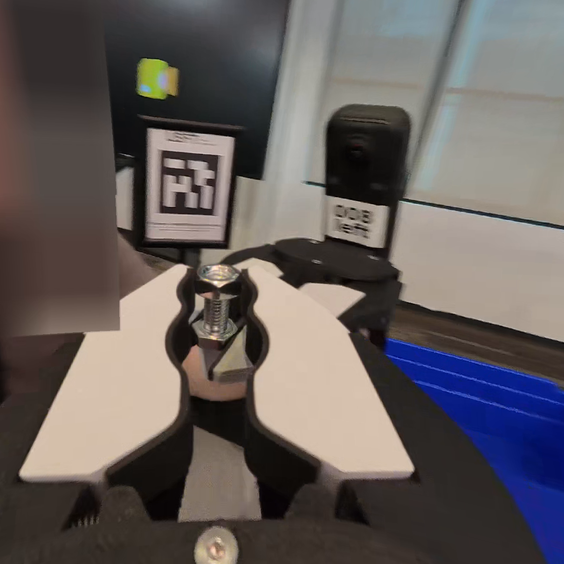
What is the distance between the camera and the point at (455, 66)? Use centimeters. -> 257.0 centimeters
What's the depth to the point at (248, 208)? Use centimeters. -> 283.0 centimeters
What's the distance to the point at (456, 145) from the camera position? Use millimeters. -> 2694 millimeters
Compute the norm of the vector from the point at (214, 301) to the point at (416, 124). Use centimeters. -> 290.9 centimeters
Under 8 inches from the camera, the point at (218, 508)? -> no
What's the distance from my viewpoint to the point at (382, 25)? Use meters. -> 2.575 meters
